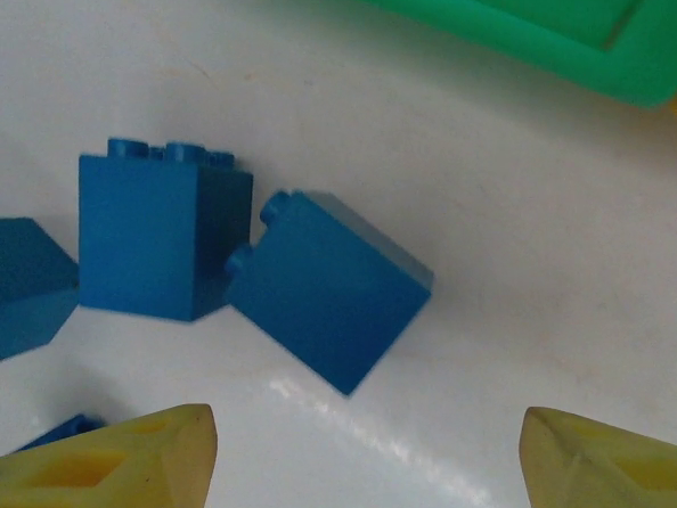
[request] Relative to the blue brick seen at column 39, row 276, does the gripper go away from or toward it when sliding slightly right in the camera's view?
[reply] away from
[request] If the right half of the photo were blacked out, could you still see the blue brick seen at column 39, row 276?
[reply] yes
